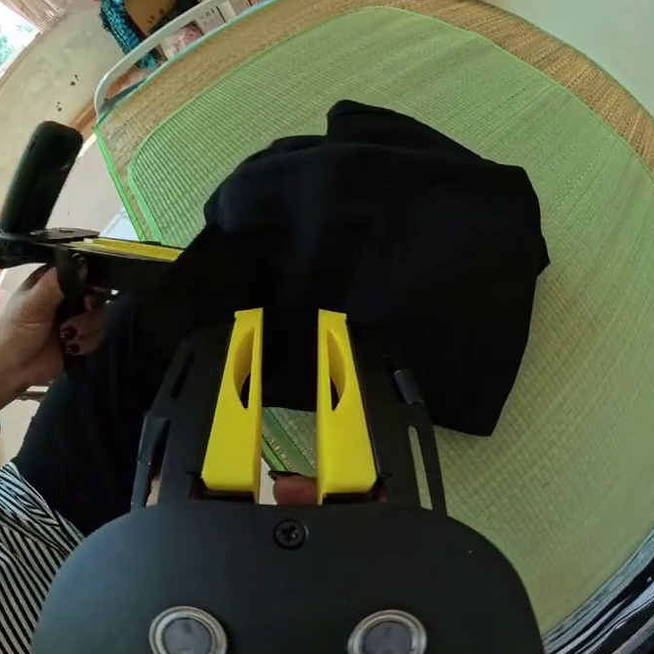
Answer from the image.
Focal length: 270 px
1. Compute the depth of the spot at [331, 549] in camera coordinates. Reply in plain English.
The spot at [331, 549] has a depth from the camera of 1.7 inches.
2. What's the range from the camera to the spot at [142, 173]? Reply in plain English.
In camera coordinates, the spot at [142, 173] has a depth of 11.8 inches.
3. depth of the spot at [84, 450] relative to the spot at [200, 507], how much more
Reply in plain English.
The spot at [84, 450] is farther from the camera than the spot at [200, 507] by 6.6 inches.
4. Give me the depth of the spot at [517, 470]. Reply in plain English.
The camera is separated from the spot at [517, 470] by 7.6 inches.
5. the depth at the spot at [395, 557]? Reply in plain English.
From the viewpoint of this photo, the spot at [395, 557] is 1.7 inches away.
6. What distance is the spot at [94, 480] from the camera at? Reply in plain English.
The spot at [94, 480] is at a depth of 8.3 inches.
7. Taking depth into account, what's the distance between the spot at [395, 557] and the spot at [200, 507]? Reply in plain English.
The straight-line distance between the spot at [395, 557] and the spot at [200, 507] is 1.6 inches.
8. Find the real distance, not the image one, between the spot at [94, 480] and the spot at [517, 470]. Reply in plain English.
The estimated distance from the spot at [517, 470] to the spot at [94, 480] is 17.0 inches.
